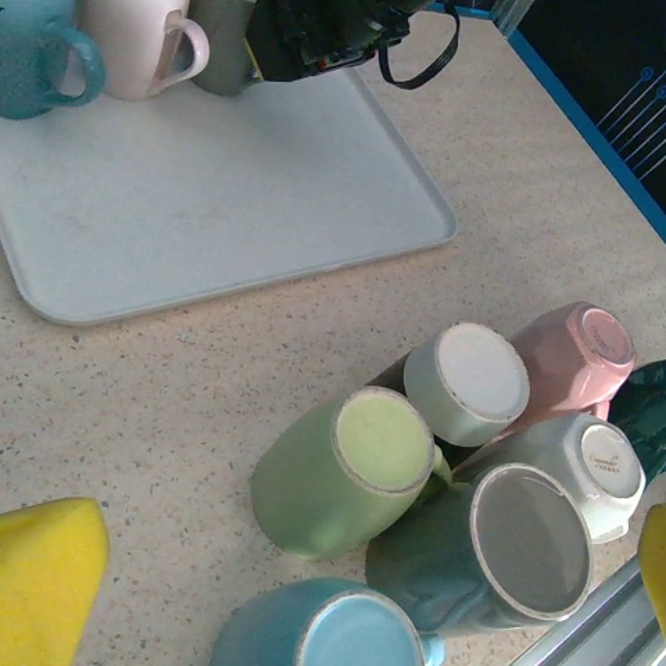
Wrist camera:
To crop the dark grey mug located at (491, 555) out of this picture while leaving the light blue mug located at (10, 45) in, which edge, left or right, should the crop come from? Right.
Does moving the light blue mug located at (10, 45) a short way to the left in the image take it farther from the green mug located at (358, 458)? Yes.
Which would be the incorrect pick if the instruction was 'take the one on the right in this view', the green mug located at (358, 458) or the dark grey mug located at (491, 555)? The green mug.
